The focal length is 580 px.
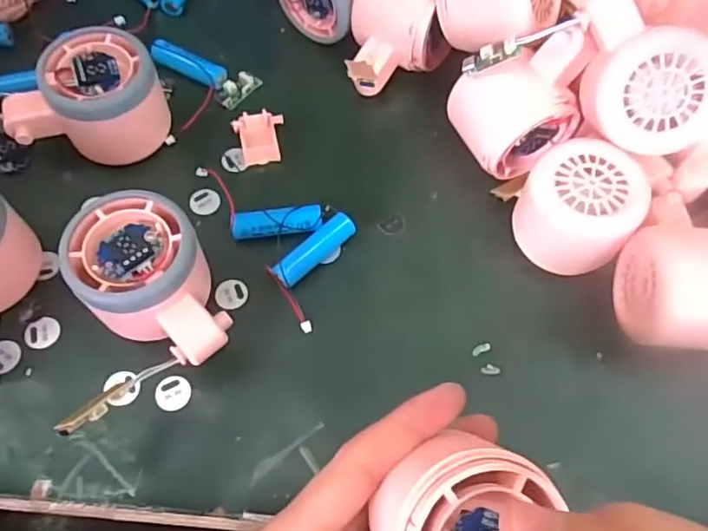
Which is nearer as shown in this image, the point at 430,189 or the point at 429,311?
the point at 429,311

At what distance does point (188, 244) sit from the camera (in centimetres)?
26.3

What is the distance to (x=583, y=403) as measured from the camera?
11.29 inches

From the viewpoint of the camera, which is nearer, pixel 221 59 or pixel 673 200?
pixel 673 200

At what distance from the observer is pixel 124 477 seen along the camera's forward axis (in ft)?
0.87

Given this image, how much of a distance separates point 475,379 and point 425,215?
97mm

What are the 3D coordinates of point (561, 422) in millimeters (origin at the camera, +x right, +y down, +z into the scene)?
(101, 77, 283)

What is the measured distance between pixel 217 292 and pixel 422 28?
0.619ft

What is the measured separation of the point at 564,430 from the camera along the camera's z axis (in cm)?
28.1

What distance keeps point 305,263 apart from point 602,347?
15.9cm

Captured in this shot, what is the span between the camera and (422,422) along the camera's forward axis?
0.20 m

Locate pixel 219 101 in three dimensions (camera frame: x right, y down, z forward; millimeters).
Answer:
(-83, -100, 356)

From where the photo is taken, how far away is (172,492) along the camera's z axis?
26.3 centimetres

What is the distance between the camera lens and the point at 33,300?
0.985ft

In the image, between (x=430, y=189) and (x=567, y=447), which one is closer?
(x=567, y=447)

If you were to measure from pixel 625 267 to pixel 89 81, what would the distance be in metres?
0.29

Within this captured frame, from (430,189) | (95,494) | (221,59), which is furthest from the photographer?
(221,59)

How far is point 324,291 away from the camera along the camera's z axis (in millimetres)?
304

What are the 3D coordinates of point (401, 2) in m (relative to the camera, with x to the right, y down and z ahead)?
(0.027, -0.150, 0.331)

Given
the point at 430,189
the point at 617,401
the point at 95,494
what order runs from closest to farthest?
1. the point at 95,494
2. the point at 617,401
3. the point at 430,189

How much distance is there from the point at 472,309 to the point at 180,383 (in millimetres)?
153

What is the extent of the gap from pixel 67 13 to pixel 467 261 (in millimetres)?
312

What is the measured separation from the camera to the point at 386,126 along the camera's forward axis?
1.182 feet
